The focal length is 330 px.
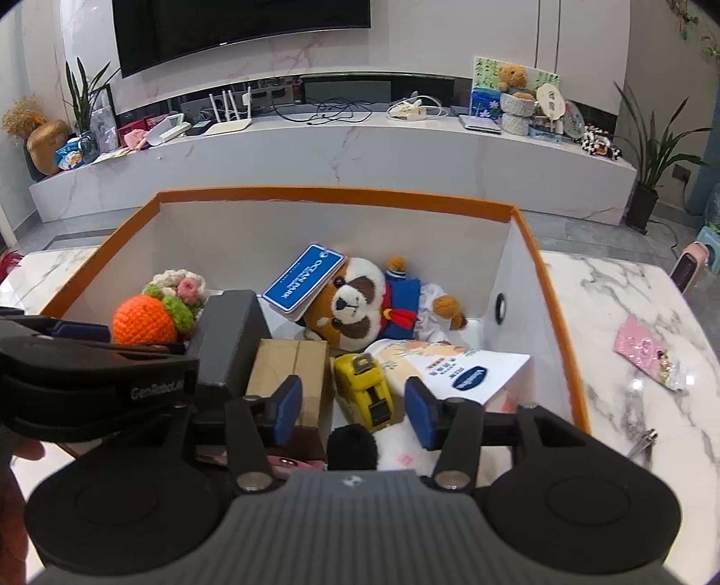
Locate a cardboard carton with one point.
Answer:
(288,369)

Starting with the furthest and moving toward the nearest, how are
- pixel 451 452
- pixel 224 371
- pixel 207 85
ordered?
pixel 207 85 → pixel 224 371 → pixel 451 452

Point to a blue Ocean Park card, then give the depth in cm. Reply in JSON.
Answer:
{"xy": [304, 281], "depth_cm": 23.3}

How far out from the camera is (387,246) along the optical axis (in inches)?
9.69

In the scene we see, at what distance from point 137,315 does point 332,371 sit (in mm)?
120

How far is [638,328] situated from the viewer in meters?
0.261

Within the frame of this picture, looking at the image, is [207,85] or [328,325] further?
[207,85]

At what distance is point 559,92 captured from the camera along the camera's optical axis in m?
1.026

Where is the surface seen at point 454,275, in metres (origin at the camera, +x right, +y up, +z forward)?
(0.077, 0.022, 0.252)

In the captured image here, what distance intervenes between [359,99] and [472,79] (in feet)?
1.649

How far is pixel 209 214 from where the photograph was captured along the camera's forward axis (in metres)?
0.253

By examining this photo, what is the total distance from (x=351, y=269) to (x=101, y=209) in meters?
1.920

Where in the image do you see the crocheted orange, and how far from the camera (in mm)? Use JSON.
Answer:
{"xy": [144, 320], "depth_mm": 160}

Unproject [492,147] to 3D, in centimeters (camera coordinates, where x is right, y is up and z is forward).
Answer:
(51.9, 58.4, 109.7)

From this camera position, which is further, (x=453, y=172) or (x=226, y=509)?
(x=453, y=172)

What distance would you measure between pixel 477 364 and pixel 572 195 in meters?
1.391

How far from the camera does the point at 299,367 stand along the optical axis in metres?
0.186

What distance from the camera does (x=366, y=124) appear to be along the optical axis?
3.663 ft

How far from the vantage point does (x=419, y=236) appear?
23.5 cm

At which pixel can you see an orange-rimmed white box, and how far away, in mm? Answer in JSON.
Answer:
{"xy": [333, 195], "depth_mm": 226}

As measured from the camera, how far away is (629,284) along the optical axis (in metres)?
0.319

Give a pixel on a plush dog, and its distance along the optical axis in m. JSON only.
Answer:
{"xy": [360, 311], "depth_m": 0.229}

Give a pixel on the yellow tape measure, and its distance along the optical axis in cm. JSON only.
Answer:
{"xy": [365, 389], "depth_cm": 18.3}
